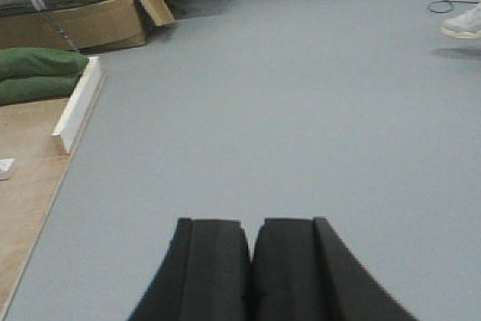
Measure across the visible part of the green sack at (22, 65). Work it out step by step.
Physical size: about 11.1 cm
Edges: (21, 48), (24, 76)
Apparent size = sqrt((24 - 21)^2 + (76 - 48)^2) = 28 px
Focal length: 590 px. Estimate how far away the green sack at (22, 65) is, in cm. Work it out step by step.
Depth = focal length * physical size / apparent size = 590 * 11.1 / 28 = 233.9 cm
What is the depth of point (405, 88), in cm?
210.1
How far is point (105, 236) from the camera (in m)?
1.559
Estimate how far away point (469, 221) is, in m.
1.448
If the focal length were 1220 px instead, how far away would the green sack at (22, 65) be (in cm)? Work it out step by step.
Depth = focal length * physical size / apparent size = 1220 * 11.1 / 28 = 483.6 cm
